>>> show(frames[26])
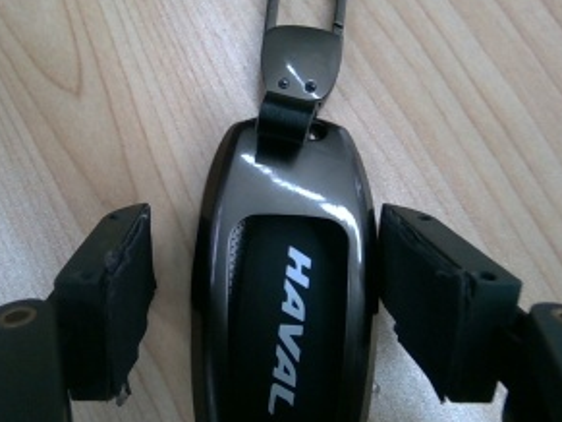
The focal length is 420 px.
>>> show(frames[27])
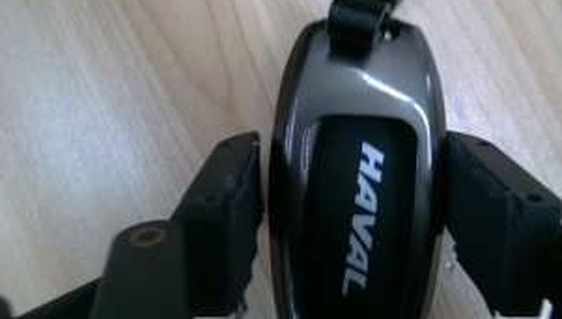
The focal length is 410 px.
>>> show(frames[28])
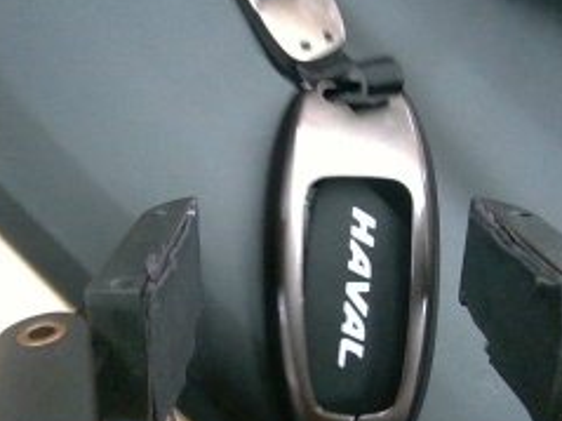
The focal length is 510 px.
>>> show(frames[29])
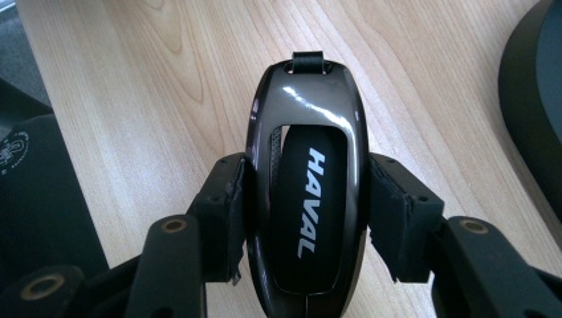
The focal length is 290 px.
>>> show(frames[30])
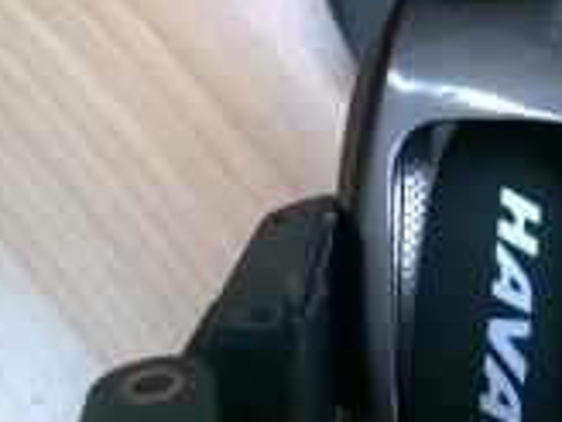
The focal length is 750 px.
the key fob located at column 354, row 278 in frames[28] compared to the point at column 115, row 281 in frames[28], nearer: the point at column 115, row 281 in frames[28]
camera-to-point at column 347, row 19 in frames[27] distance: 7.8 cm
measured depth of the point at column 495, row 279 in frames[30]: 8.1 cm
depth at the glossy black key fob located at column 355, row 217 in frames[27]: 8.2 cm
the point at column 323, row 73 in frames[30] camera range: 22.8 cm
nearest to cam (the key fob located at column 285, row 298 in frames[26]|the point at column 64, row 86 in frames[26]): the key fob located at column 285, row 298 in frames[26]
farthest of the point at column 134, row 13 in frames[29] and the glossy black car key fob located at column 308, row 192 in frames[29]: the point at column 134, row 13 in frames[29]
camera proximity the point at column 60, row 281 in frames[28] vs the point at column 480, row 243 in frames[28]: the point at column 480, row 243 in frames[28]
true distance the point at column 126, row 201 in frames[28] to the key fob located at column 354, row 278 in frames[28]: 6.4 cm
